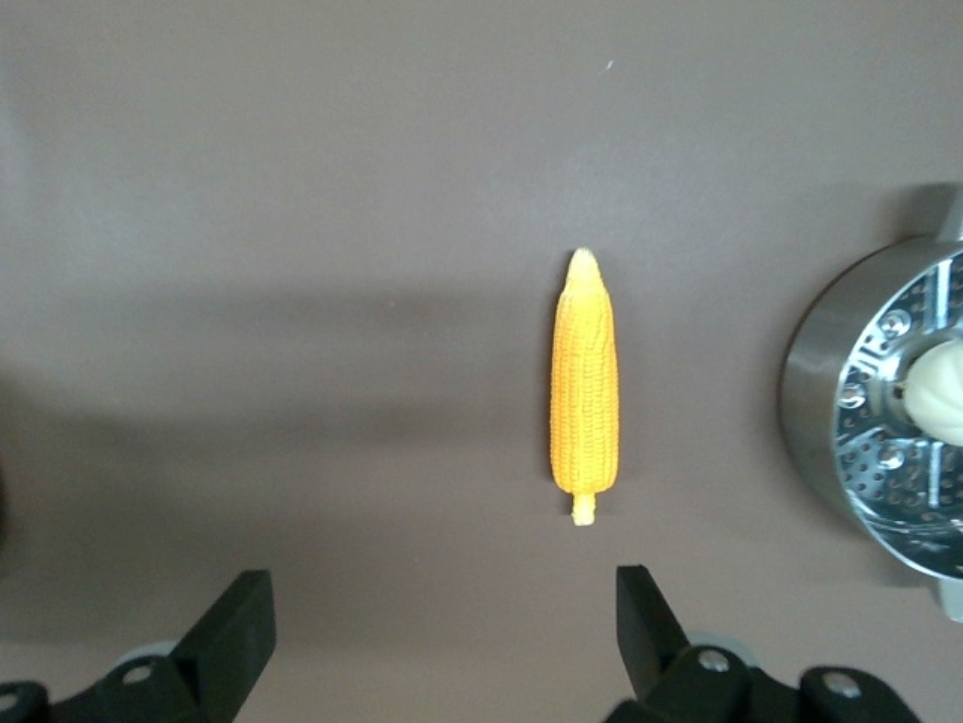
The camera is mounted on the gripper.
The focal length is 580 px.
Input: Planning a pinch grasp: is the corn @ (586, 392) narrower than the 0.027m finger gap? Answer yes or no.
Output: No.
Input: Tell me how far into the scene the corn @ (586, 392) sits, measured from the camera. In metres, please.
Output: 0.405
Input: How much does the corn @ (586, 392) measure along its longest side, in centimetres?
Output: 20.4
